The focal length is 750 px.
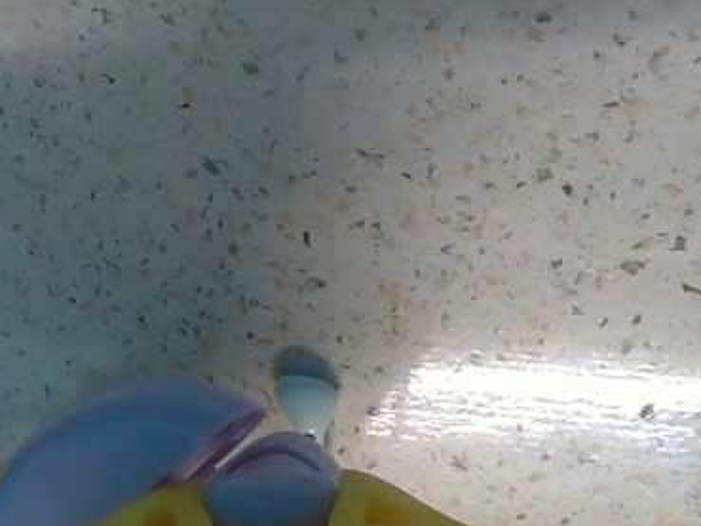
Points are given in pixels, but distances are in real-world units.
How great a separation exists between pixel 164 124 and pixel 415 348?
8.3 cm

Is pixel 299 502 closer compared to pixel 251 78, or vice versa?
pixel 299 502

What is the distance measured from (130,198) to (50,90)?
35mm

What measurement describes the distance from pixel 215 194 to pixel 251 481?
0.110 meters

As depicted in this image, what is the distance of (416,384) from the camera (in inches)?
7.34

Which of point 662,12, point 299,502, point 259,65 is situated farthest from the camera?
point 259,65

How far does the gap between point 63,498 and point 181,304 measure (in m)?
0.110

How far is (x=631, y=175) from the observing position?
0.513 ft

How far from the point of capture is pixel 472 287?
0.174 meters

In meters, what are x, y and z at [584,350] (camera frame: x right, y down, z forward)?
(0.051, 0.019, 0.172)

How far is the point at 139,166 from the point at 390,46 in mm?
71

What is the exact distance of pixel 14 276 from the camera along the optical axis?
211 mm

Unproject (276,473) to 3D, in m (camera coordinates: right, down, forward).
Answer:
(-0.009, 0.024, 0.086)

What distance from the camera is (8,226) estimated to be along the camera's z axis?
0.673ft

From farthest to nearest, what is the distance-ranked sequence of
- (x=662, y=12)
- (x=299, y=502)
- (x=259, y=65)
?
(x=259, y=65) → (x=662, y=12) → (x=299, y=502)

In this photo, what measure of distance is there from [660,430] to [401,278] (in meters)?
0.066

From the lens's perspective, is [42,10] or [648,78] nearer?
[648,78]

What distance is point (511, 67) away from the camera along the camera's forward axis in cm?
15.5

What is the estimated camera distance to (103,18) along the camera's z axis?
0.175 metres

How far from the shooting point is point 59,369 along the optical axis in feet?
0.717

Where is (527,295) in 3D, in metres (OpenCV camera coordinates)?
(0.039, 0.007, 0.171)

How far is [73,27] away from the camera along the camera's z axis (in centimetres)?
17.8

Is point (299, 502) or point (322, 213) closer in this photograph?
point (299, 502)
